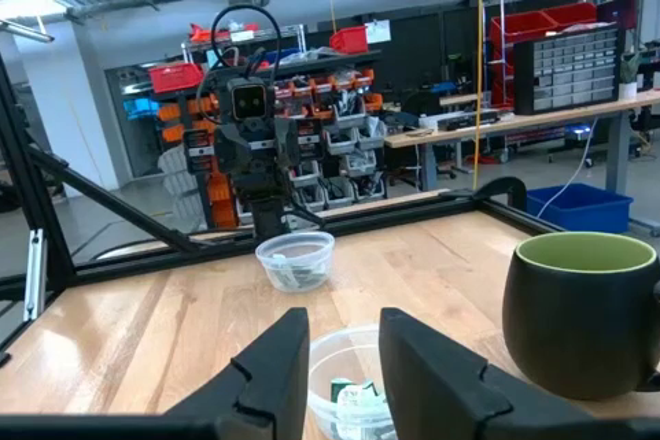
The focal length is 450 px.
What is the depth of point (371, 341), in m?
0.39
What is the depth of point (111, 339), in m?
0.54
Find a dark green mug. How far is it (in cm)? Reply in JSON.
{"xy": [587, 294], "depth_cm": 28.1}
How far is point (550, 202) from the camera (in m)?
2.78
